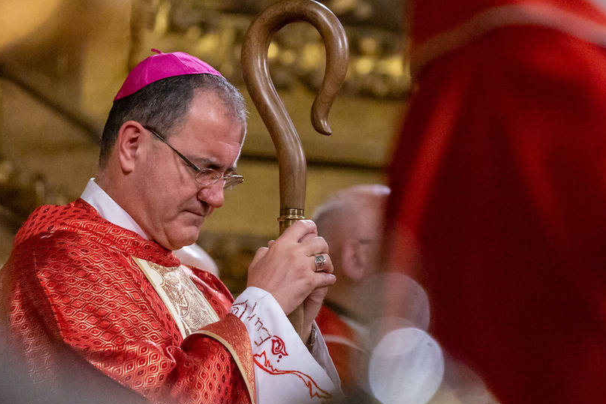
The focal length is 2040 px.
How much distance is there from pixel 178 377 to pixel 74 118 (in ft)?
17.1

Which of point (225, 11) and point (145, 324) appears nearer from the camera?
point (145, 324)

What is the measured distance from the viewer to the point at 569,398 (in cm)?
221

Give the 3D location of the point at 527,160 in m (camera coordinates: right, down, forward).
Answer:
(0.25, -0.05, 2.26)

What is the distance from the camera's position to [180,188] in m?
4.94

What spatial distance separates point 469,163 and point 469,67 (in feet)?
0.40

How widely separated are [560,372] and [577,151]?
0.24 metres

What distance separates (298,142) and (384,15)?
648cm

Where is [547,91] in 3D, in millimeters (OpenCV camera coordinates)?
(273, -124, 2276)

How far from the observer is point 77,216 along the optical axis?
485cm

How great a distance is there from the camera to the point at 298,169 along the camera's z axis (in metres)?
4.27

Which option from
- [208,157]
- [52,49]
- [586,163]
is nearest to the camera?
[52,49]

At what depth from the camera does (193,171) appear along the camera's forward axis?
4895 mm

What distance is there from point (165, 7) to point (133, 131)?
497 cm

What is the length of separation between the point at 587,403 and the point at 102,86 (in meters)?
7.28

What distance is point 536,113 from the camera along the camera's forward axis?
228cm

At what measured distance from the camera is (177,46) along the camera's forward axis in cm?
980

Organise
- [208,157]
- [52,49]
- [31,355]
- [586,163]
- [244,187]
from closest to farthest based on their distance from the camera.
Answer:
[52,49] < [586,163] < [31,355] < [208,157] < [244,187]

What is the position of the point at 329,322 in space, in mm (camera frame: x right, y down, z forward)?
(95, 430, 7281)

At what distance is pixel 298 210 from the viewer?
14.2 feet

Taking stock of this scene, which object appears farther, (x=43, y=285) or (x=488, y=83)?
(x=43, y=285)

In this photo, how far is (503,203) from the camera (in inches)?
91.1

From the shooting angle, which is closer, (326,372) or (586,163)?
(586,163)
